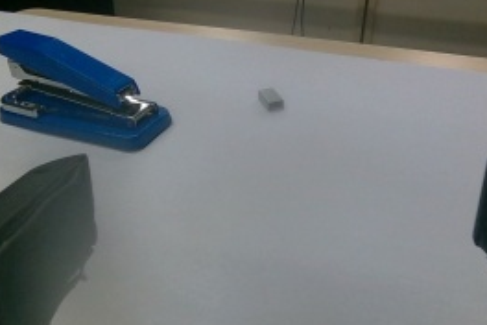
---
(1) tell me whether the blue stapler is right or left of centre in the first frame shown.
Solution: left
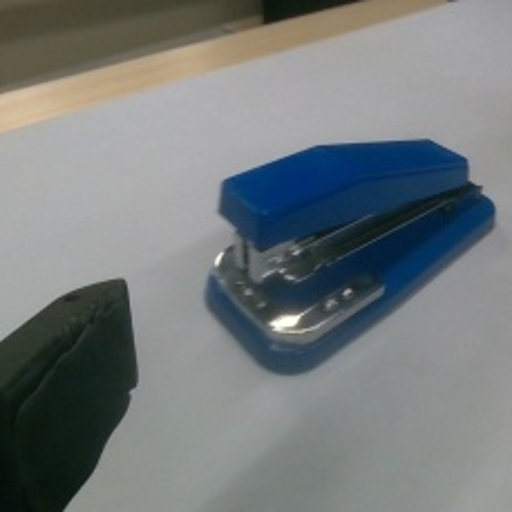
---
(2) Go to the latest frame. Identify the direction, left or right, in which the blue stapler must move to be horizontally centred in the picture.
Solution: left
